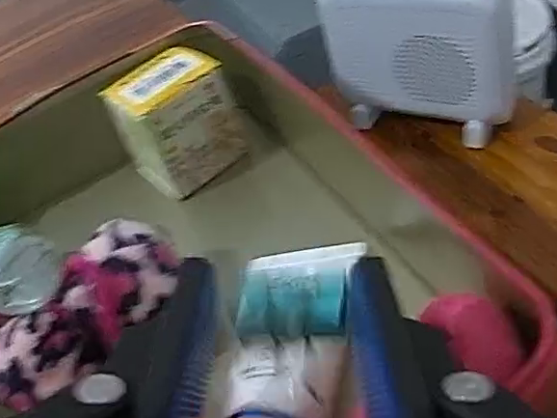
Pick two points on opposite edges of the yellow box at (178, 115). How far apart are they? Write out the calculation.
Actual span ≈ 6.7 cm
Endpoints: (146, 61), (216, 180)
Span in pixels = sqrt((216 - 146)^2 + (180 - 61)^2) = 138 px
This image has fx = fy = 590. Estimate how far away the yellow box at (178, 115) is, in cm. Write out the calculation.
Depth = focal length * actual span / span in pixels = 590 * 6.7 / 138 = 28.6 cm
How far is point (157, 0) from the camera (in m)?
0.527
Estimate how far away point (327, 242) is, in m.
0.238
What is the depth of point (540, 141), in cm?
69.3
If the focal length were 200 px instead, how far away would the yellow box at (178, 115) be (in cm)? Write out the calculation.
Depth = focal length * actual span / span in pixels = 200 * 6.7 / 138 = 9.7 cm
